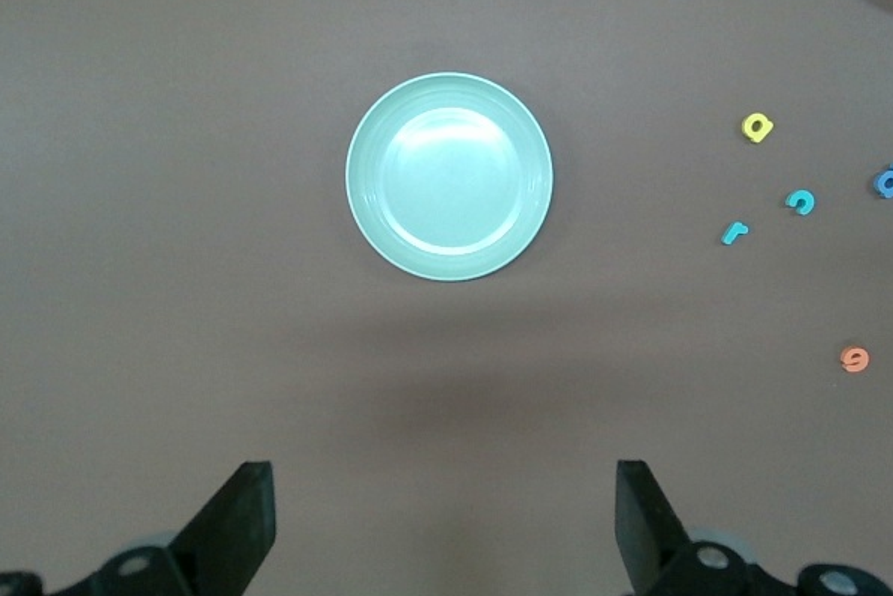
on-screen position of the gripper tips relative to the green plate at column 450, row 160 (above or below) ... below
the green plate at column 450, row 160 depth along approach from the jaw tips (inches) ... 16.4
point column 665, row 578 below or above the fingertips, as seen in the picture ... below
